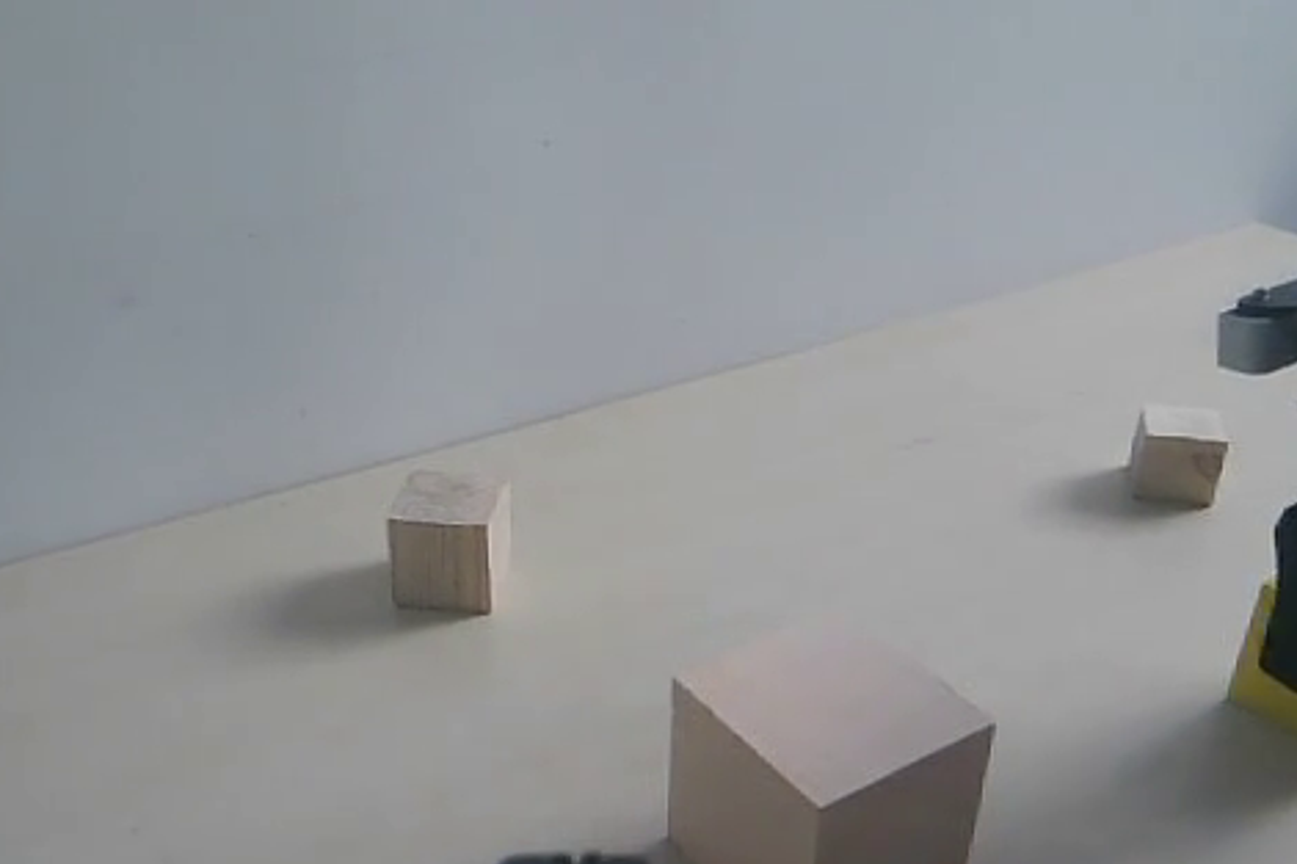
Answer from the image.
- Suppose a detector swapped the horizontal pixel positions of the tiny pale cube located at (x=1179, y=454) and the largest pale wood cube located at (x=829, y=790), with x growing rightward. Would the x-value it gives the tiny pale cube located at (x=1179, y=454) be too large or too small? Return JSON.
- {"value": "too small"}
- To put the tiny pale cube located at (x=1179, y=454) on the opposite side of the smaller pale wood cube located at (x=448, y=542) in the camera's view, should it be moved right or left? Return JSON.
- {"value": "left"}
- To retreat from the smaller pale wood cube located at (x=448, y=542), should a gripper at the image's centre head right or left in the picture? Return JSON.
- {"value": "right"}
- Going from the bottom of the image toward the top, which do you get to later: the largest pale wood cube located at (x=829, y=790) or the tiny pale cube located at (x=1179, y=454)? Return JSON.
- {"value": "the tiny pale cube"}
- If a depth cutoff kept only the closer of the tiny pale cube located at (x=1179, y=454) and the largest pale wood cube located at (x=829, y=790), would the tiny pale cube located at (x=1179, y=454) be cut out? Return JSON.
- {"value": "yes"}
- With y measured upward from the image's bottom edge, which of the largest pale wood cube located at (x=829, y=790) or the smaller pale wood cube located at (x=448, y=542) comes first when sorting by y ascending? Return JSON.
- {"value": "the largest pale wood cube"}
